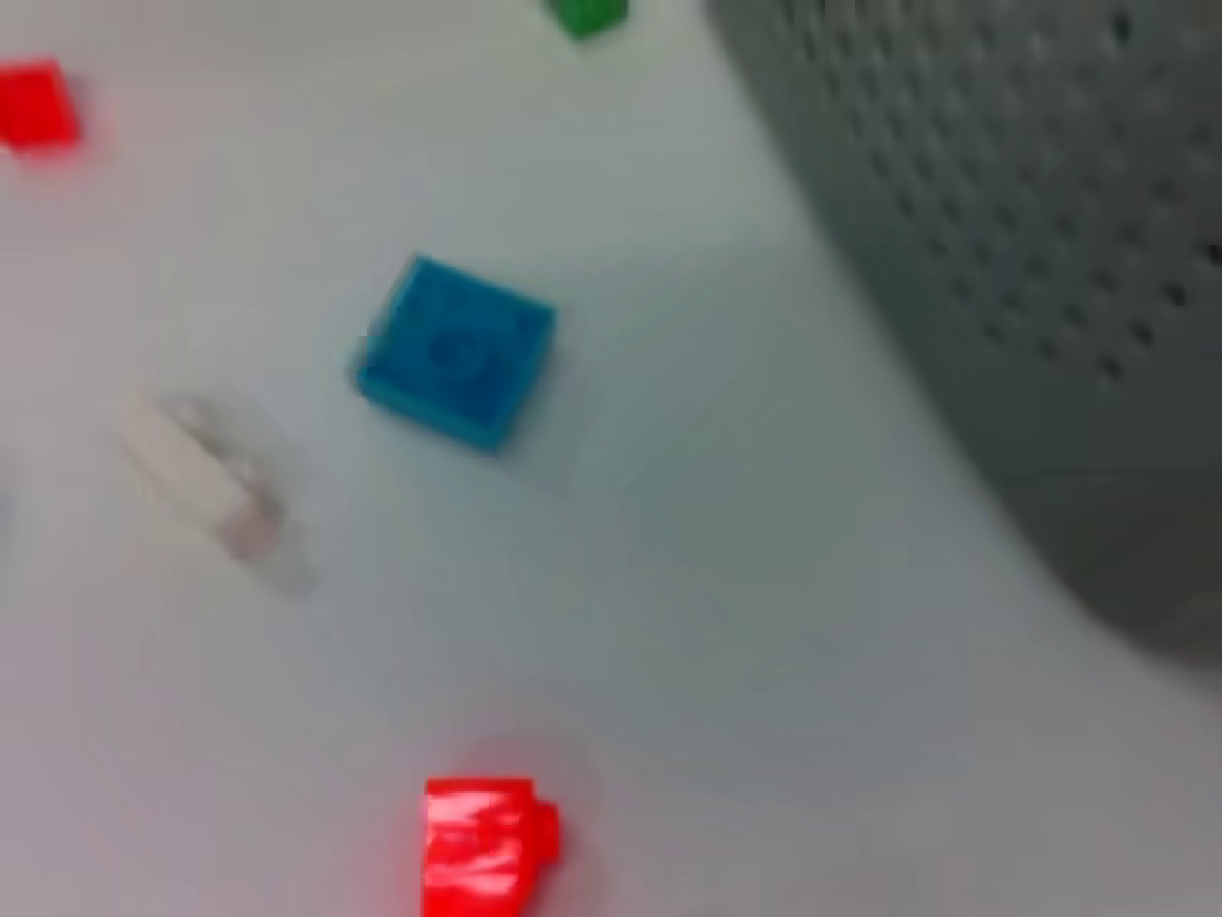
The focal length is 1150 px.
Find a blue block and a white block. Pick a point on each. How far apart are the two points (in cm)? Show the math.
Blue block: pixel (457, 348), depth ≈ 22.8 cm
White block: pixel (207, 469), depth ≈ 21.8 cm
Difference across the image ≈ 5.1 cm
Depth difference = 22.8 - 21.8 = 1.0 cm
Total distance = √(difference across the image² + depth difference²) = √(5.1² + 1.0²) = 5.2 cm
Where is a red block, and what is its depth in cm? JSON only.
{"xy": [487, 841], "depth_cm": 18.5}
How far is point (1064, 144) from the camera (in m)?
0.164
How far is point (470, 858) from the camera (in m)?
0.184
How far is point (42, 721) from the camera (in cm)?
20.4
